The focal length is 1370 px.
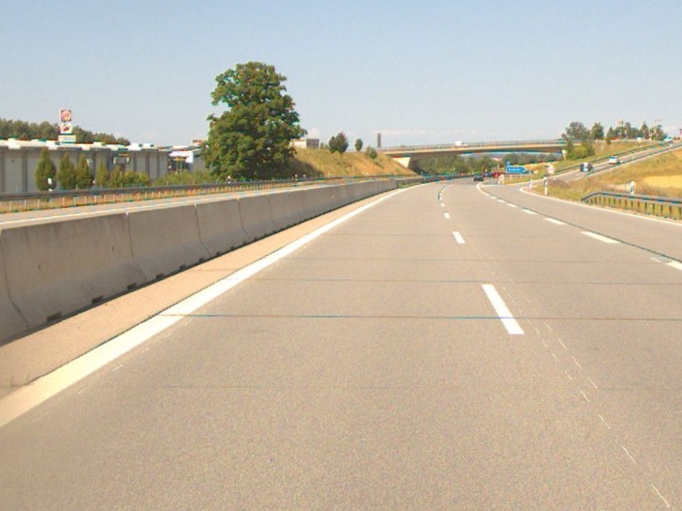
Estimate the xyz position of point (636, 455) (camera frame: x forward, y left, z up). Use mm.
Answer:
(7516, -1632, -1054)

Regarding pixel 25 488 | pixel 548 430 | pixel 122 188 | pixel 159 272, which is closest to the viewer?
pixel 25 488

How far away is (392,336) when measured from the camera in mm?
13068

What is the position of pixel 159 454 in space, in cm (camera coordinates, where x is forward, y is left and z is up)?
(770, 99, -104)

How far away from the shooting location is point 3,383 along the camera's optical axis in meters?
10.4

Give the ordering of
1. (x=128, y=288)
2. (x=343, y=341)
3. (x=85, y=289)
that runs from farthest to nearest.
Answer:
(x=128, y=288), (x=85, y=289), (x=343, y=341)

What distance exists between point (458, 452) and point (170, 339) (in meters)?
5.71

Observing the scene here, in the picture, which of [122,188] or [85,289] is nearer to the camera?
[85,289]

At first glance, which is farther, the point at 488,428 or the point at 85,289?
the point at 85,289

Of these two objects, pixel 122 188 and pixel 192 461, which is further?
pixel 122 188

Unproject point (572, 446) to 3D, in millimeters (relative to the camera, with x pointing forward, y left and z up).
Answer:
(7703, -1309, -1026)

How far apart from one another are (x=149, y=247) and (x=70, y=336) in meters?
7.56

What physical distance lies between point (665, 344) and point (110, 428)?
5.88 metres

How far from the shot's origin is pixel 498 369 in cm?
1093

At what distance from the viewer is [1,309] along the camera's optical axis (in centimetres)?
1362

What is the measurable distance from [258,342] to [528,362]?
104 inches

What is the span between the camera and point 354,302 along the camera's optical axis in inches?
651

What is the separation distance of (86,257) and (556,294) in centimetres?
591

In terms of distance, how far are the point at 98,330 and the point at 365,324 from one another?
2.64 m

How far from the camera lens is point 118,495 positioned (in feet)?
22.3

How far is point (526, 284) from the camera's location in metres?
19.0

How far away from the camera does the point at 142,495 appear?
6.72m

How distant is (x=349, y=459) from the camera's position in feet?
24.8
